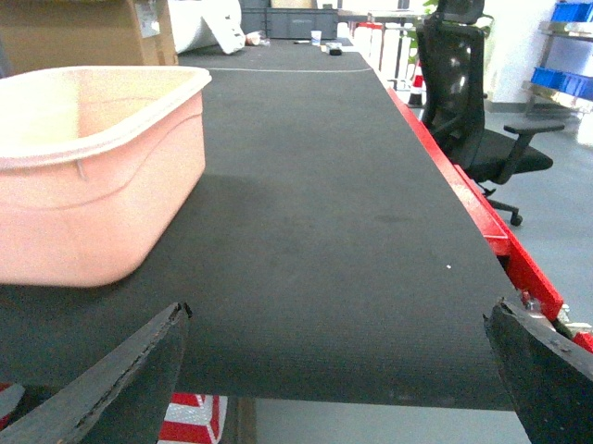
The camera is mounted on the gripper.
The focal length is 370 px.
The distance from the gripper fingertips to the box at 93,176 is what in m? Digits only.
0.241
